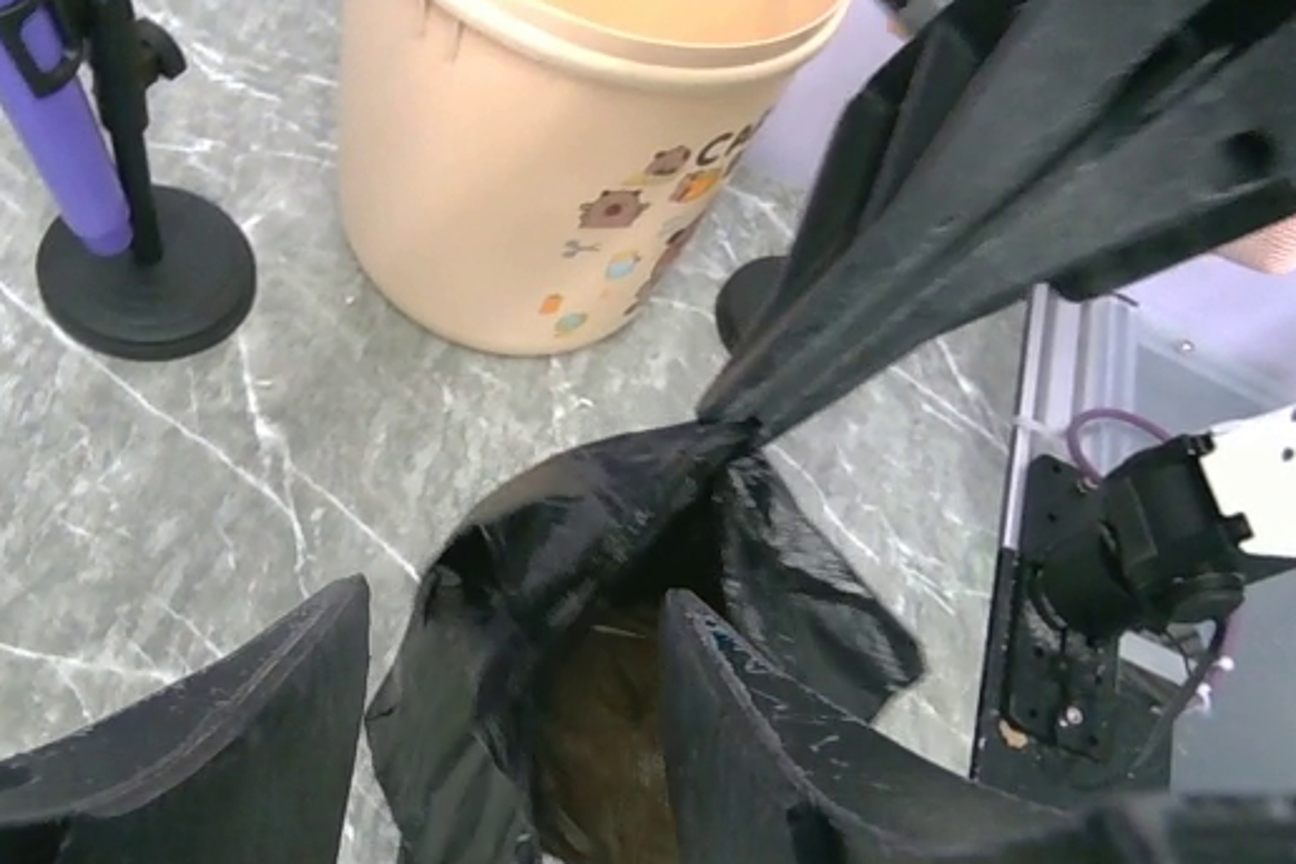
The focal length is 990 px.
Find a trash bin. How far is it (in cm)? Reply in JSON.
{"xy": [568, 56], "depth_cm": 37.7}
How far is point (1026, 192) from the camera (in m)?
0.137
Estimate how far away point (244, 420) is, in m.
0.531
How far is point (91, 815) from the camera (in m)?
0.063
